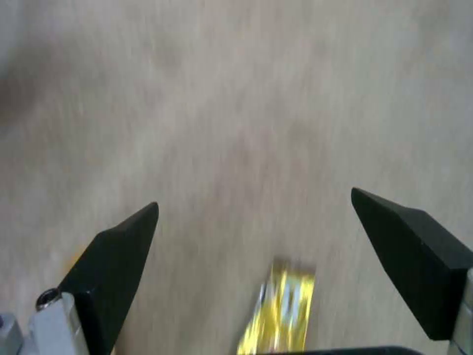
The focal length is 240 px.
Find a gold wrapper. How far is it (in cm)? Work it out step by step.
Position in the image: (283, 306)
Endpoints: (255, 305), (309, 314)
Span in the image = sqrt((309 - 255)^2 + (314 - 305)^2) = 55 px
Actual span: about 6.4 cm
Distance from the camera = focal length * actual span / span in the image = 240 * 6.4 / 55 = 27.9 cm
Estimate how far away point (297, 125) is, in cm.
42.8
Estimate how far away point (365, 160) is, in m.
0.419
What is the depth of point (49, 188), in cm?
31.6
